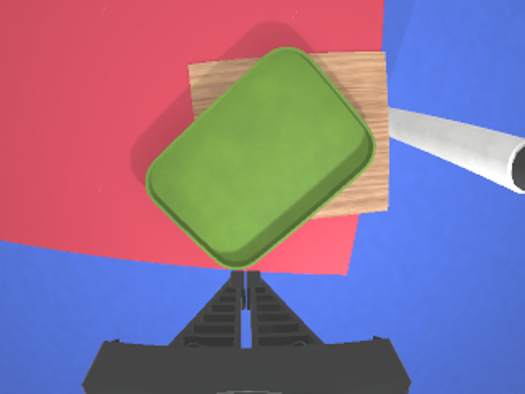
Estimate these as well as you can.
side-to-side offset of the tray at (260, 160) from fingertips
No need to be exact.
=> 2 cm right.
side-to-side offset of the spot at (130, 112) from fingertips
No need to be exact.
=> 15 cm left.
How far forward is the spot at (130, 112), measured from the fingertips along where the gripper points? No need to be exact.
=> 30 cm.
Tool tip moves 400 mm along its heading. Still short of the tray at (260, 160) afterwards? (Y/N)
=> N.
